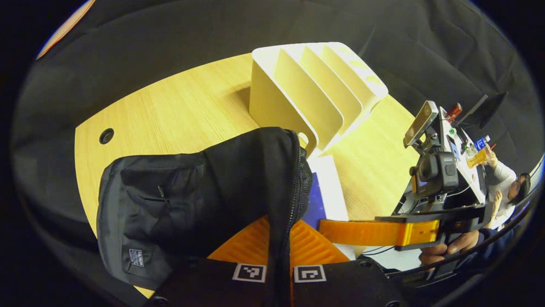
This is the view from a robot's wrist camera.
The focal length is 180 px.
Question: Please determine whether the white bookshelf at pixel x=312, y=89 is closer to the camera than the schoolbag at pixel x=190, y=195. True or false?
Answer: false

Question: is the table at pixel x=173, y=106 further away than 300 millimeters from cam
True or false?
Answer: true

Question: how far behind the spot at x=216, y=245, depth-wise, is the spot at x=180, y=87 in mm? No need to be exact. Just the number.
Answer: 204

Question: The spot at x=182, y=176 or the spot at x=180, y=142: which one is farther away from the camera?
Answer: spot at x=180, y=142

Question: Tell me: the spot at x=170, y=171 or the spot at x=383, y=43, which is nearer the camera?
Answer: spot at x=170, y=171

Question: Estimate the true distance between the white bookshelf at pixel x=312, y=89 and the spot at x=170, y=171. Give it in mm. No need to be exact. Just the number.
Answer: 311

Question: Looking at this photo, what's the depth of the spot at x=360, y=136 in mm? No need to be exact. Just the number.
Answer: 460

